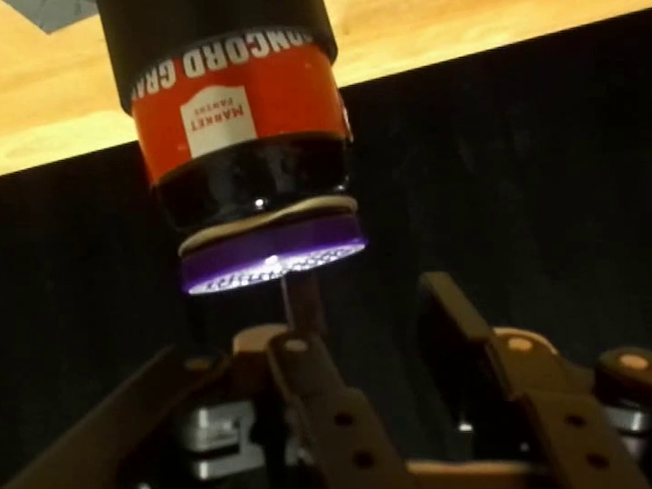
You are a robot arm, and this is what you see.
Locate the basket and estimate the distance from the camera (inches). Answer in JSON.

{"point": null, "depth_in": null}

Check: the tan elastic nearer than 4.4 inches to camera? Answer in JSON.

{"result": false}

